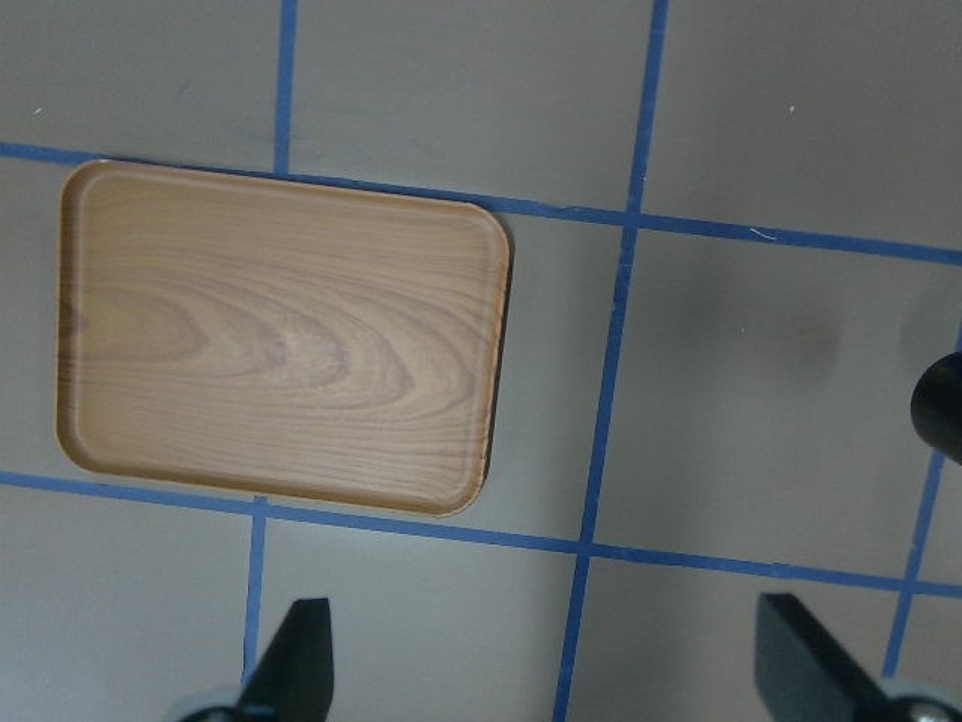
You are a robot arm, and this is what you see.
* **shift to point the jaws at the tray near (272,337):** Left: 16.7 cm, up: 3.7 cm.
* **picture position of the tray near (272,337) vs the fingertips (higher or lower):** Higher.
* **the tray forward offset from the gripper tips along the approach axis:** 34.4 cm.
